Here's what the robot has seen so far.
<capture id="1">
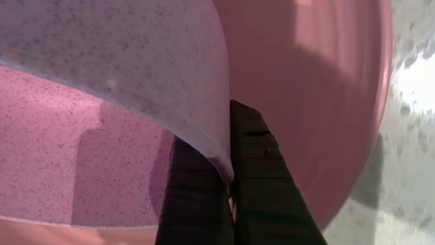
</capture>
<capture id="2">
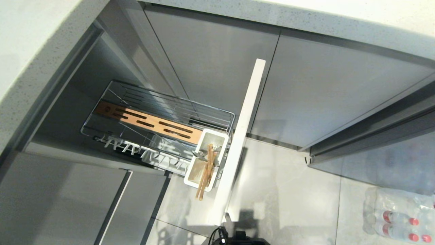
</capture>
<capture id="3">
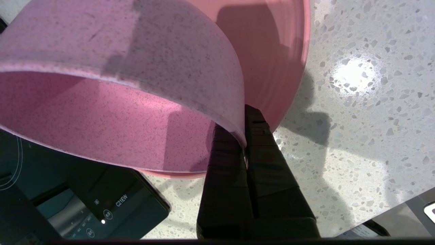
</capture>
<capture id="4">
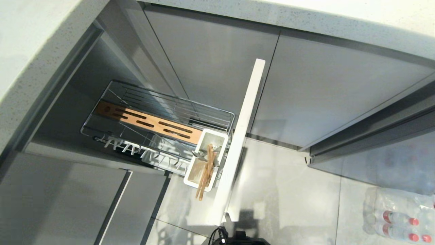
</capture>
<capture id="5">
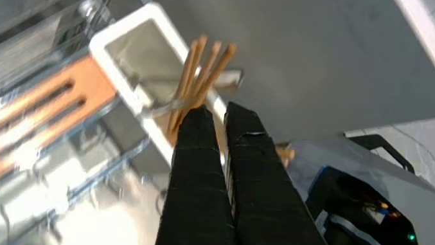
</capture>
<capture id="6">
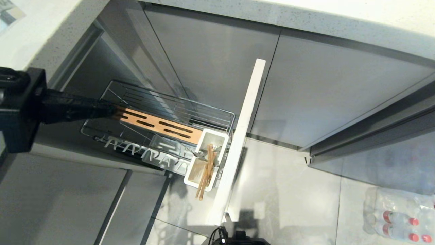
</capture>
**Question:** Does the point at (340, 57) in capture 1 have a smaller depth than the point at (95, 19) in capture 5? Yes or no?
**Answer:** yes

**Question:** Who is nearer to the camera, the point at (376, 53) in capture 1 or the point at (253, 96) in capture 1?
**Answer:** point at (376, 53) in capture 1

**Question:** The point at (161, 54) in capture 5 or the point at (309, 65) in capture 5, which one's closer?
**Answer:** point at (309, 65) in capture 5

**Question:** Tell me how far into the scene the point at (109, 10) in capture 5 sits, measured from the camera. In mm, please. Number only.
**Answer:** 477

